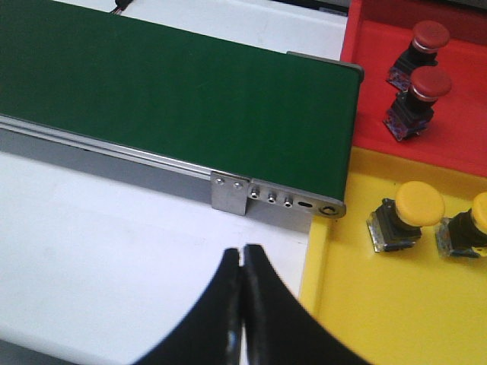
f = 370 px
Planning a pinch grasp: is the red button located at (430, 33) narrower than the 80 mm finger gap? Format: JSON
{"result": true}
